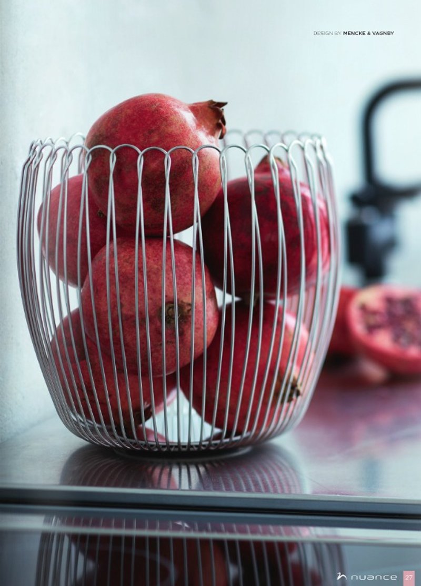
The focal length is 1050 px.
Question: With the gripper opened to 2 in, will the pomegranate crown @ (211, 115) fit between the fingers? Reply YES or NO.
Answer: YES

Question: What's the actual width across the wire fruit basket? Report lengths in inches. Roughly is fine.
Answer: 9 in or so.

Question: Before the grasp: does the red pomegranate @ (266, 232) fit within a 7.6 in grip aperture? Reply YES or NO.
Answer: YES

Question: How far off is the wire fruit basket @ (181, 290) from the pomegranate @ (163, 134)? Report lengths in inches. Roughly is fine.
Answer: ~4 in

Question: the pomegranate @ (163, 134) broader than 2 in
Reply YES or NO.
Answer: YES

Question: Between the red pomegranate @ (266, 232) and the pomegranate crown @ (211, 115), how far is it? Report lengths in inches. Roughly is fine.
Answer: Looks like 4 in.

